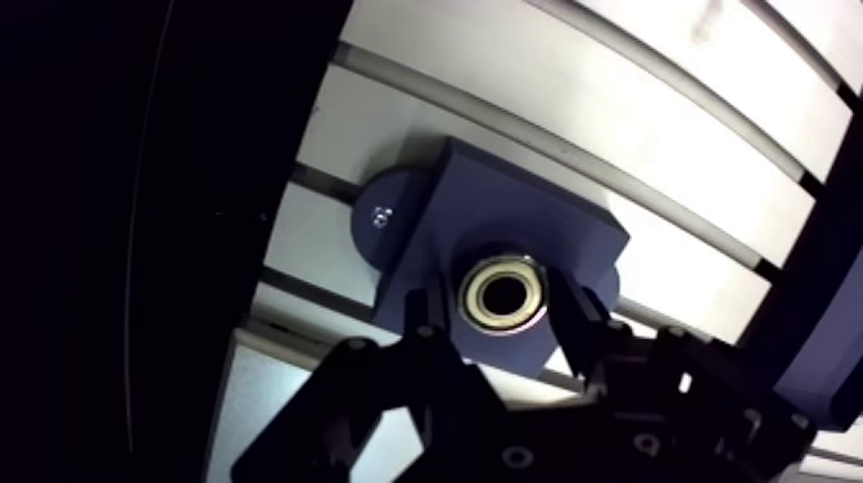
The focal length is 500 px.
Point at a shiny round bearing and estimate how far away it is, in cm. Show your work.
Position in the image: (501, 290)
Edges: (459, 294), (545, 294)
Apparent size = 545 - 459 = 86 px
Physical size ≈ 3.1 cm
Depth = focal length × physical size / apparent size = 500 × 3.1 / 86 = 18.0 cm
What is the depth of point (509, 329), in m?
0.178
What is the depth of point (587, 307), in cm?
14.8
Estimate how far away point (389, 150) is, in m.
0.185
